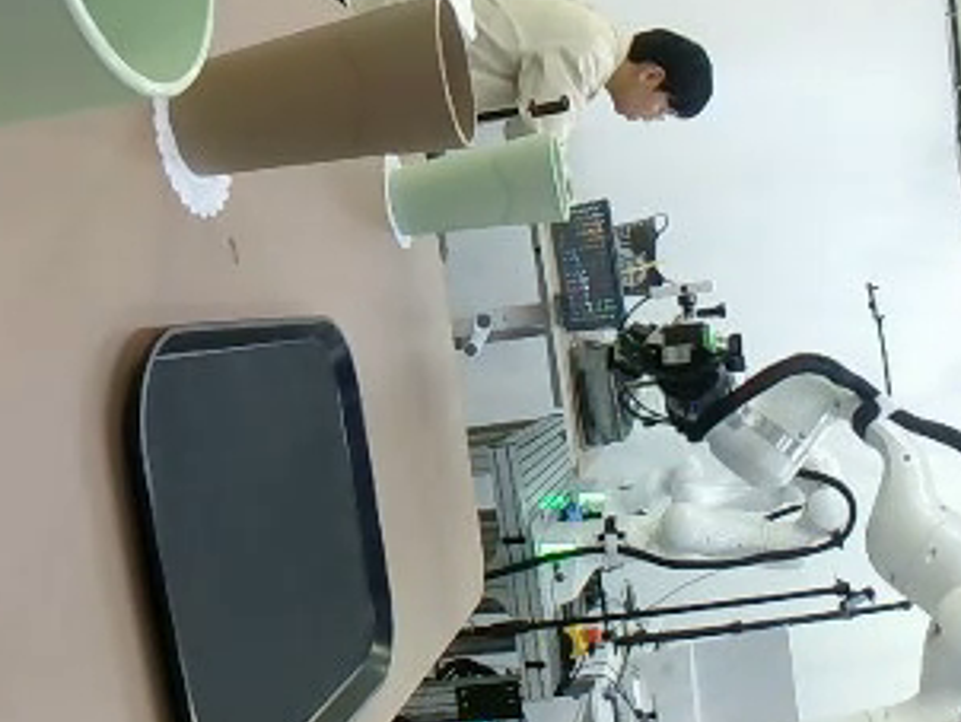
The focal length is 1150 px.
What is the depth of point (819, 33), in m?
3.429
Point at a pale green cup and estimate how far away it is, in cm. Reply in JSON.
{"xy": [482, 186], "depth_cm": 105.6}
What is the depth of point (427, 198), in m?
1.070
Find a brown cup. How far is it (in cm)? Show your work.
Position in the image: (370, 84)
Endpoints: (173, 131), (465, 66)
Size in the image = √((465 - 173)² + (131 - 66)²) = 299 px
Actual size ≈ 16.6 cm
Depth = focal length · actual size / size in the image = 1150 · 16.6 / 299 = 63.8 cm
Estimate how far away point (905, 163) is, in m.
3.518
